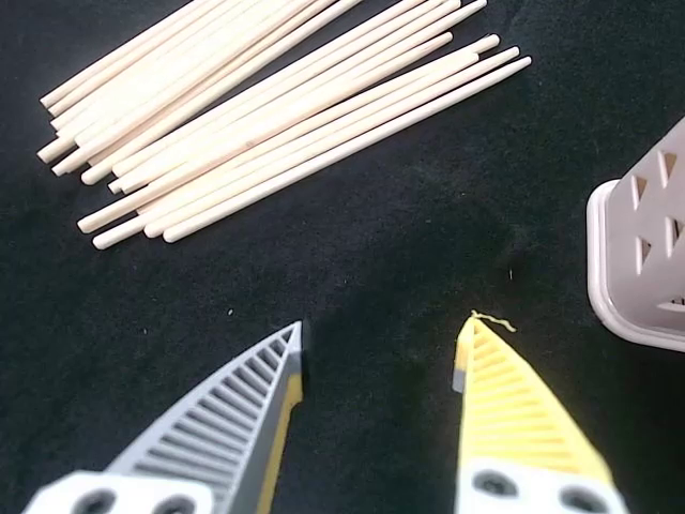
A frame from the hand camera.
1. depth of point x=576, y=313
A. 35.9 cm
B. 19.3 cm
B.
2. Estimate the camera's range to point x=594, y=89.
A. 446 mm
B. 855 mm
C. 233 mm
C.
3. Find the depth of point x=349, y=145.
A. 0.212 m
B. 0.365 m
A.
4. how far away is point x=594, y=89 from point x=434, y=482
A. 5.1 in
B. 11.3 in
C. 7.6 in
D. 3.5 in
C.
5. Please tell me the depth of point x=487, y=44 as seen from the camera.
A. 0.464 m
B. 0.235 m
B.
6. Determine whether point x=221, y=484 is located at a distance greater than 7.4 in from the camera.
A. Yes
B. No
B.
